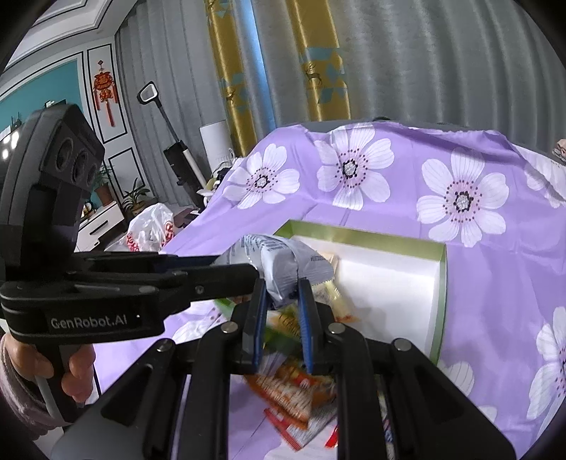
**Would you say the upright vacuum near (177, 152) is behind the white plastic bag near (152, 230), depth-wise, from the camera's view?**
Yes

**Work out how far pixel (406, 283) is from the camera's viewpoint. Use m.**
It's 0.293 metres away.

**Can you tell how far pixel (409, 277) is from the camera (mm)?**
Around 301 millimetres.

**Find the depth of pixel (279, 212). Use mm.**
I'd estimate 553 millimetres.

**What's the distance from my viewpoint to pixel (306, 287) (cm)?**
Looks like 10.8 centimetres.

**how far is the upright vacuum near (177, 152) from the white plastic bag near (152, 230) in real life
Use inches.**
Around 26.4 inches.

